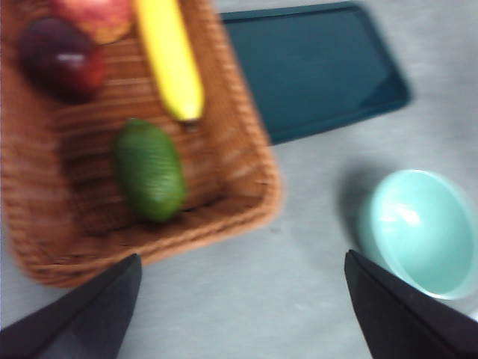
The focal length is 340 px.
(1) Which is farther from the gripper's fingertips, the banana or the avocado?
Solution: banana
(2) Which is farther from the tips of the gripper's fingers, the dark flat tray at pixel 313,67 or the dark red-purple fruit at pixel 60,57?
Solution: dark flat tray
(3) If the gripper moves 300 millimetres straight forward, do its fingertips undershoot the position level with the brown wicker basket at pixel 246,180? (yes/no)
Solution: no
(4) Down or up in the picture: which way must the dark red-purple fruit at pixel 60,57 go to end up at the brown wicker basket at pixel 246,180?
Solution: down
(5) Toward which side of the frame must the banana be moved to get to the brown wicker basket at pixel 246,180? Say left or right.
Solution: right
